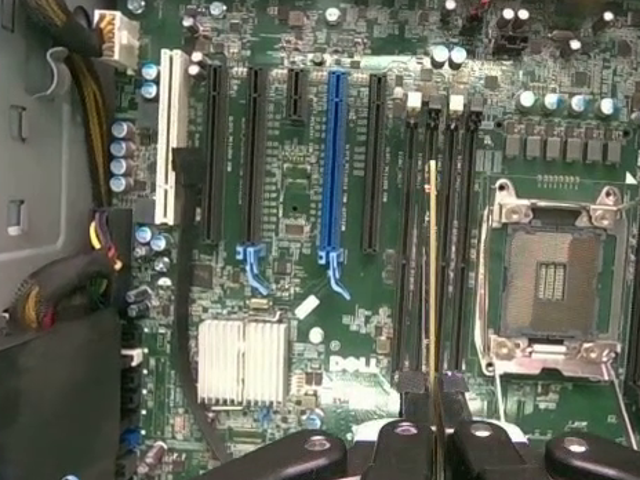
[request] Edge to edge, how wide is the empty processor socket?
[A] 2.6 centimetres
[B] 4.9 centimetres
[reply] B
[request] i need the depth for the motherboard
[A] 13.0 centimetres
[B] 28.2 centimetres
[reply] B
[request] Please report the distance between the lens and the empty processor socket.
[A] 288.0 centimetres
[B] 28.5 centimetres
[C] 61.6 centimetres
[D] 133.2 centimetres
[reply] B
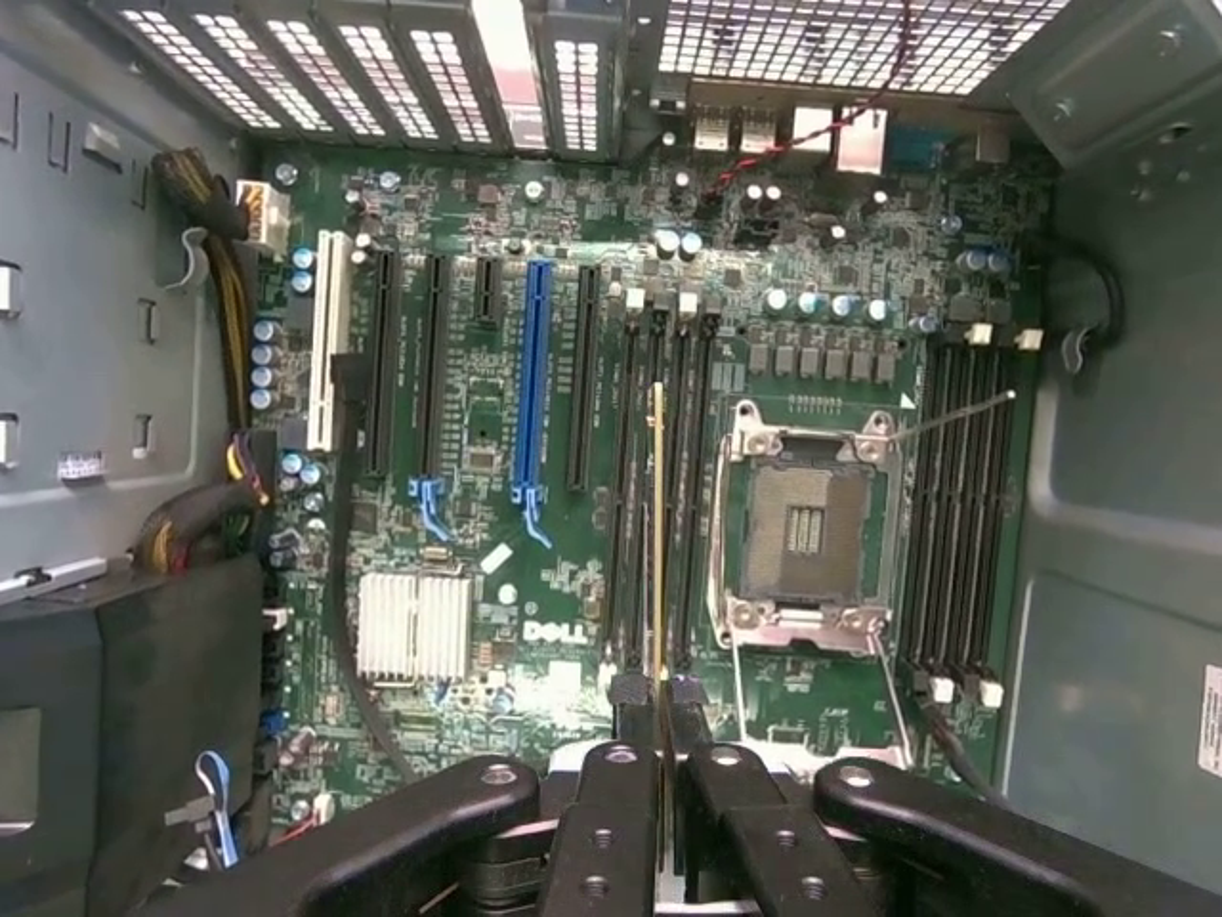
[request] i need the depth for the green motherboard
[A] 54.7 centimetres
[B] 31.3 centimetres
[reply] B
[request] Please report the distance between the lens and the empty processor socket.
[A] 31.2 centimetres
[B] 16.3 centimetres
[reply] A
